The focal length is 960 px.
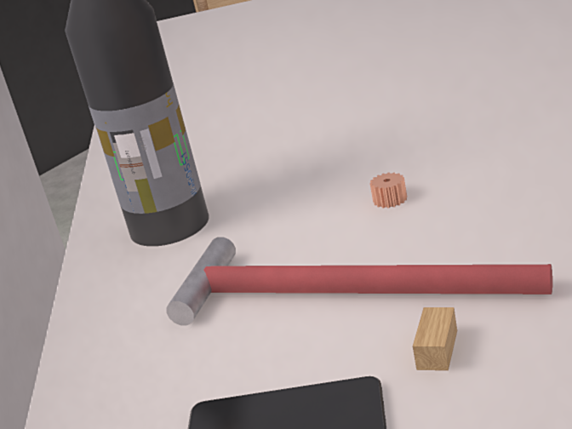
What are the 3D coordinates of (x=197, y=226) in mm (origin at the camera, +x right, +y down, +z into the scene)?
(-93, 13, 1011)

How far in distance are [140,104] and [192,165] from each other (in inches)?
3.88

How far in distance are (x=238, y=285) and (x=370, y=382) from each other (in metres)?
0.19

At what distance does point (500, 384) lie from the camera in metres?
0.70

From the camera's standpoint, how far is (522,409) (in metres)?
0.68

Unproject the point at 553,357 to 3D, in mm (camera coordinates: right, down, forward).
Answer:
(201, 108, 719)

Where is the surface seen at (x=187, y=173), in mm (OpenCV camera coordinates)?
(-101, -43, 988)

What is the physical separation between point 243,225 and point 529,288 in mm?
334

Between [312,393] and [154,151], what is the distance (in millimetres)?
339

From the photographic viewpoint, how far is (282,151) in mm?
1153

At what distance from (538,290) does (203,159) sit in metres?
0.52

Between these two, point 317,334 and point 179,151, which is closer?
point 317,334

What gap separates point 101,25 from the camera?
89.5 cm

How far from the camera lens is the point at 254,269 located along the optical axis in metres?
0.87

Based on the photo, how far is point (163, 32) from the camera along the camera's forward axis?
1717 mm

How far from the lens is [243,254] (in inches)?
37.49

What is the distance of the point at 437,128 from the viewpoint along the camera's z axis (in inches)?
44.17

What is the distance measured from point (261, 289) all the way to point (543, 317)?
25.0cm

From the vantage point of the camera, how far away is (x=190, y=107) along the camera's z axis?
4.431ft
